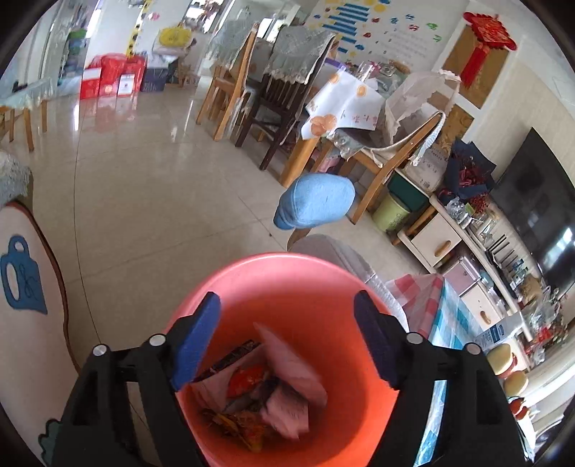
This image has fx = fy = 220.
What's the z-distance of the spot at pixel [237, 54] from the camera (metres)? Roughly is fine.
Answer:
1.0 m
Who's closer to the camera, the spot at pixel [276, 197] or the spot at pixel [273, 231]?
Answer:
the spot at pixel [273, 231]
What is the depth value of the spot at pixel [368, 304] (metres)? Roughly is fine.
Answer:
0.1 m
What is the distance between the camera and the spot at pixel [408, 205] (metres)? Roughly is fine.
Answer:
1.4 m
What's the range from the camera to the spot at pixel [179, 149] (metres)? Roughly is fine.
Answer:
1.2 m
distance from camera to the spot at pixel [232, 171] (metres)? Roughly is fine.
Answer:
1.2 m
